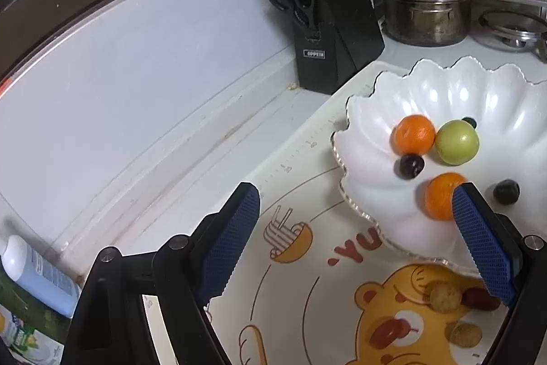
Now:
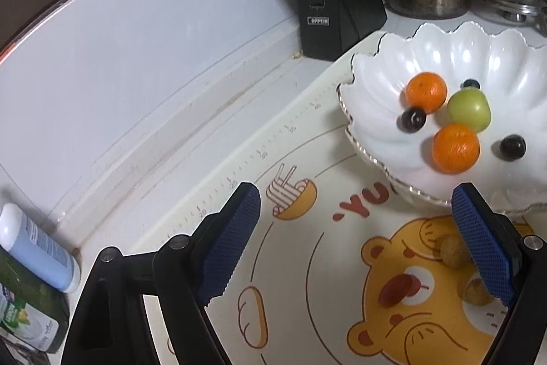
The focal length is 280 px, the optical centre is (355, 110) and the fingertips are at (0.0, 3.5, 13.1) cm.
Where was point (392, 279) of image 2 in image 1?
[384, 322]
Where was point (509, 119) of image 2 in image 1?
[504, 158]
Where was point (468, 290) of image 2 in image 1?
[455, 334]
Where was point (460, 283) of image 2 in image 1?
[448, 326]
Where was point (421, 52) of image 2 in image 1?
[418, 91]
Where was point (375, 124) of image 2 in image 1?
[370, 169]
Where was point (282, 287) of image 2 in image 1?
[280, 327]
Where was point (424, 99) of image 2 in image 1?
[415, 146]
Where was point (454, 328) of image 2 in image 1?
out of view
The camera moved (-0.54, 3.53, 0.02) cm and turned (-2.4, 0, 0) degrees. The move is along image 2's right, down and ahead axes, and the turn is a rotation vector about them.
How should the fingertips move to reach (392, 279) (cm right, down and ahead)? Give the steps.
In image 1: (384, 322)
Lens distortion: too large to triangulate
Depth ≈ 18.8 cm
Right of the camera ≈ 2.9 cm
Down from the camera ≈ 13.1 cm
Offset = (right, down, depth) - fingertips = (2.9, 13.1, 18.8) - (0.0, 3.5, 13.1) = (2.9, 9.6, 5.7) cm
Between the fingers? no
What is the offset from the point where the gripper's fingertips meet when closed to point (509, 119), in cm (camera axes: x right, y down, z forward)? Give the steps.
In image 1: (504, 158)
Lens distortion: too large to triangulate
Depth ≈ 29.1 cm
Right of the camera ≈ 17.9 cm
Down from the camera ≈ 1.0 cm
Offset = (right, down, depth) - fingertips = (17.9, 1.0, 29.1) - (0.0, 3.5, 13.1) = (17.9, -2.5, 16.0) cm
Between the fingers? no
